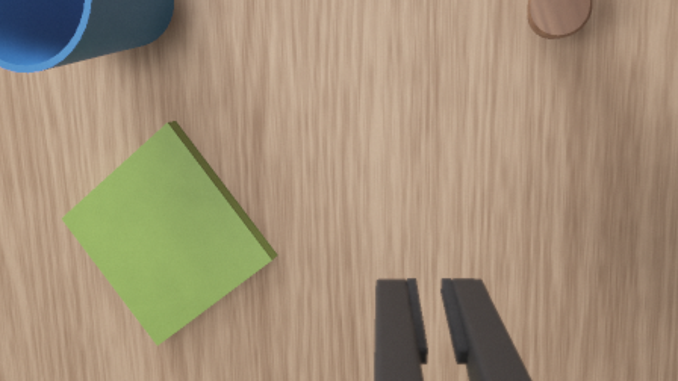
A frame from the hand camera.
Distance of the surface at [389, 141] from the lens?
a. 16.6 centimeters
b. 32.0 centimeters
b
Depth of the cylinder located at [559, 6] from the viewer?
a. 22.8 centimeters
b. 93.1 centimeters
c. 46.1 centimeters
a
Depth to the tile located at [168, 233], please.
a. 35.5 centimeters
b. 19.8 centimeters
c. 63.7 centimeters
a
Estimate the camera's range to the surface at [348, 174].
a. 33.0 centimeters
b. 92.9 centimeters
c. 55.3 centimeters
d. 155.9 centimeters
a
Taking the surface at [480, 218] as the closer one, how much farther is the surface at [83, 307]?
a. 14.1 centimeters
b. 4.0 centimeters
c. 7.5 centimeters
c
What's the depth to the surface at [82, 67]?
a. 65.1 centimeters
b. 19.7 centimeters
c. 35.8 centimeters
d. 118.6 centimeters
c
